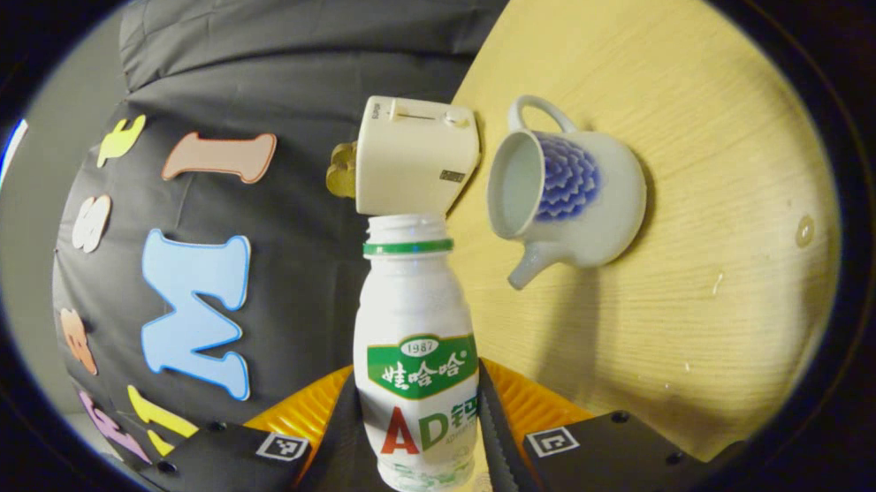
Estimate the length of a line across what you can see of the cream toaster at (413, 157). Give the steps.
Physical span ≈ 16.2 cm
Endpoints: (355, 154), (478, 162)
Apparent span = √((478 − 355)² + (162 − 154)²) = 123 px
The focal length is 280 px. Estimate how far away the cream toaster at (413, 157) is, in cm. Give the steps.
Depth = focal length × physical span / apparent span = 280 × 16.2 / 123 = 36.9 cm
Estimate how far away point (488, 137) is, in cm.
34.0
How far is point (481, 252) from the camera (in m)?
0.346
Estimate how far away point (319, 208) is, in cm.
56.4
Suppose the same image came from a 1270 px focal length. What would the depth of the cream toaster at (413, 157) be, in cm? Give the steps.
Depth = focal length × physical span / apparent span = 1270 × 16.2 / 123 = 167.3 cm
